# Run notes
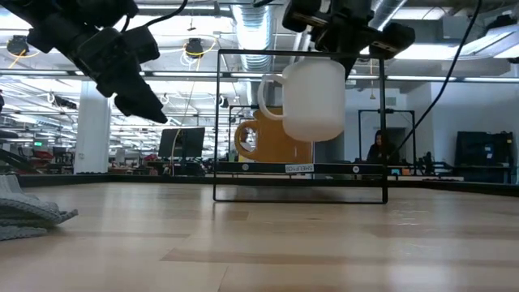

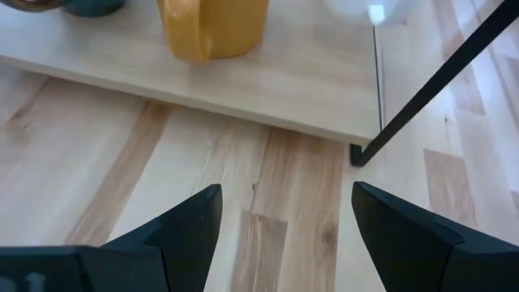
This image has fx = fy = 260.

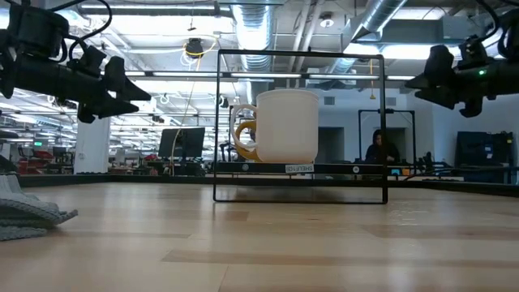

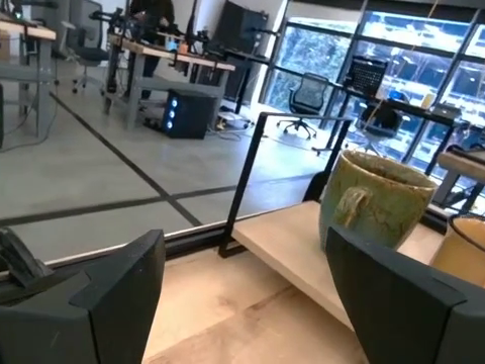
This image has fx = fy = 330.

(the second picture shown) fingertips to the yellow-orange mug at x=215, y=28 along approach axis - 130 mm
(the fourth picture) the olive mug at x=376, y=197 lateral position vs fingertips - 142 mm right
